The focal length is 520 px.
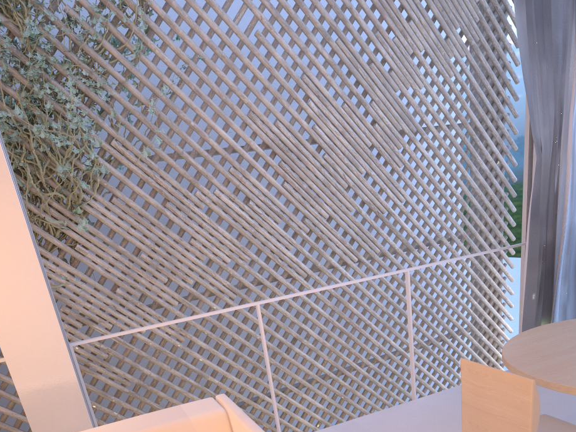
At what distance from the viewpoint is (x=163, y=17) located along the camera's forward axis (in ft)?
10.5

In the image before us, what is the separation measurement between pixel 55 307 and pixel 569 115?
1769mm

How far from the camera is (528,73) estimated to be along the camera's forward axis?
1911mm

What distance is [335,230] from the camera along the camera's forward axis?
366 cm

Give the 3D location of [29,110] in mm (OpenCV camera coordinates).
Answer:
(-1228, -458, 2828)

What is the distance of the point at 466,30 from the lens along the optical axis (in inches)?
166

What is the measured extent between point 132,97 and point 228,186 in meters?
1.58

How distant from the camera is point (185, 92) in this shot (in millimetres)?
4539

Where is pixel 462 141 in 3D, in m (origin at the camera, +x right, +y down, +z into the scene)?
(1.29, -0.50, 4.31)

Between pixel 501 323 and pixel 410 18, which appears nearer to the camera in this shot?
pixel 410 18

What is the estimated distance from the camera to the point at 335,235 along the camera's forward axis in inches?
144

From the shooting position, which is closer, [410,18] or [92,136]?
[92,136]

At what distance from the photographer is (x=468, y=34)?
4235 millimetres

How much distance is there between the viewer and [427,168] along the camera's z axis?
13.6 feet

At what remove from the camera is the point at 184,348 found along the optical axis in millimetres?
3084

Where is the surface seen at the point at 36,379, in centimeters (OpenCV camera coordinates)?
(-66, 40, 129)

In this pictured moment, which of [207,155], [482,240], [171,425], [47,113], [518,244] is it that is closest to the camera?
[171,425]

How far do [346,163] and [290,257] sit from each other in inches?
27.9

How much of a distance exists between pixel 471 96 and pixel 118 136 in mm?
2543

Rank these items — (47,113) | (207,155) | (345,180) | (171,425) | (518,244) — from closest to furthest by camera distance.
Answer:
(171,425), (518,244), (47,113), (207,155), (345,180)

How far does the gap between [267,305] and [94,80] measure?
149 cm

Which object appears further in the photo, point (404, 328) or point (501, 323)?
point (501, 323)

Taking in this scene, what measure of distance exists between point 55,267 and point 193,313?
0.81 metres
